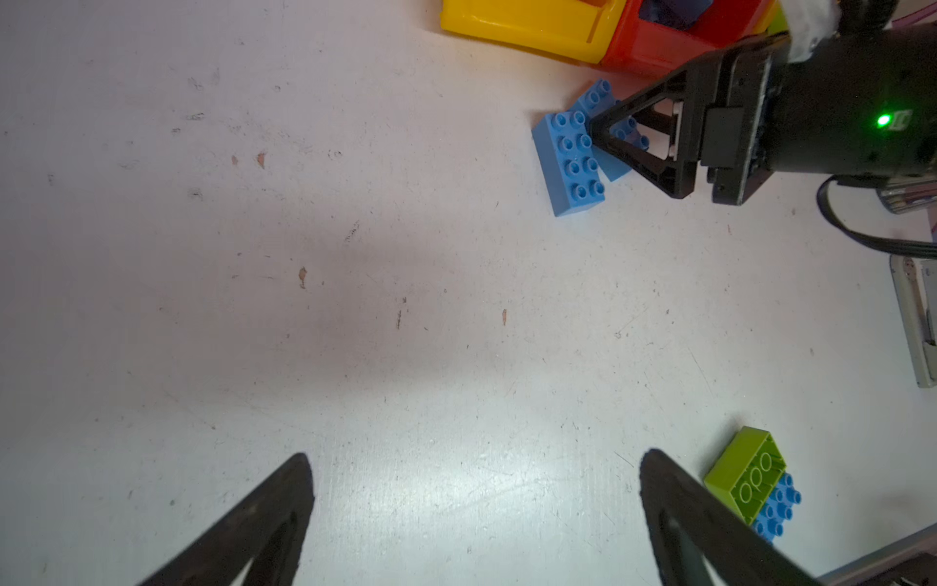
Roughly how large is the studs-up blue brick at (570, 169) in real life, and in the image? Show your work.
Actual size: about 6.5 cm
Edge pixels: (555, 113), (581, 210)
Size in the image = sqrt((581 - 555)^2 + (210 - 113)^2) = 100 px
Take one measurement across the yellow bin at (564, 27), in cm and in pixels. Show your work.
Actual size: about 11.3 cm
Edge pixels: (450, 31), (614, 31)
Size in the image = 614 - 450 = 164 px
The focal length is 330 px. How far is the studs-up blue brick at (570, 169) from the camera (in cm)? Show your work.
Depth = focal length * actual size / size in the image = 330 * 6.5 / 100 = 21.4 cm
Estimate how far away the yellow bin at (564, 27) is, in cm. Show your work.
Depth = focal length * actual size / size in the image = 330 * 11.3 / 164 = 22.7 cm
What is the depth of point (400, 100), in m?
0.210
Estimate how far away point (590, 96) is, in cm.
23.5
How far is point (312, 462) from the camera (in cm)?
17.0
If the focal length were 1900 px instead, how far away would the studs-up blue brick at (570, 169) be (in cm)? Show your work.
Depth = focal length * actual size / size in the image = 1900 * 6.5 / 100 = 123.5 cm
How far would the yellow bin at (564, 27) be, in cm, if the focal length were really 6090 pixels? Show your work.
Depth = focal length * actual size / size in the image = 6090 * 11.3 / 164 = 419.6 cm
